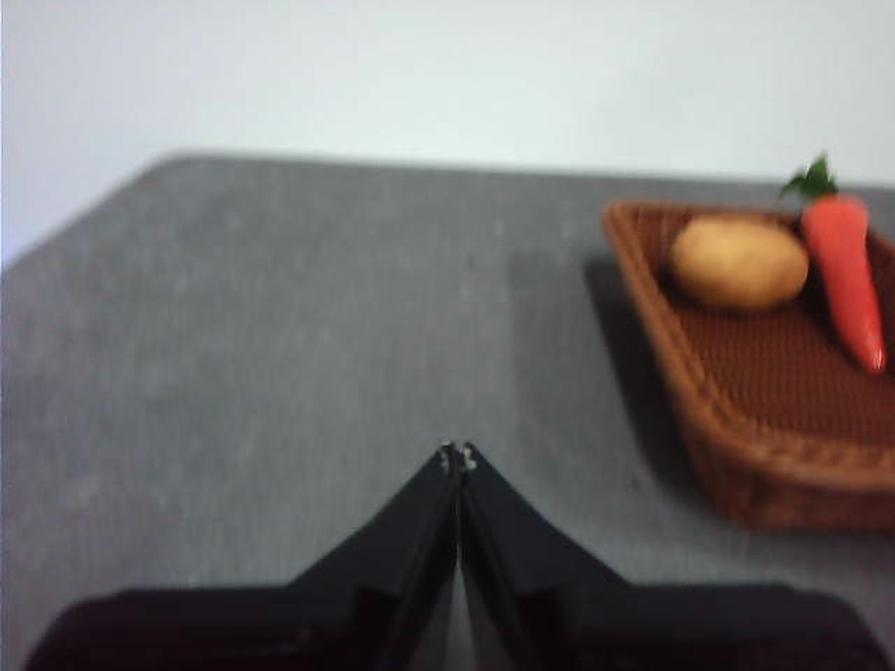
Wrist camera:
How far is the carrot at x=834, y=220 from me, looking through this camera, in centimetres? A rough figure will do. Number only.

42

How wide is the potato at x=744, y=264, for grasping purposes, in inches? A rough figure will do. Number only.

3

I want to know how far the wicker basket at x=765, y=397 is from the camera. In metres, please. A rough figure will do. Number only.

0.35

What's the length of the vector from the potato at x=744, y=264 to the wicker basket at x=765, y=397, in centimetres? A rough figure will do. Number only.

9

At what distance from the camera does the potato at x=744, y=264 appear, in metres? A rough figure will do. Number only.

0.40

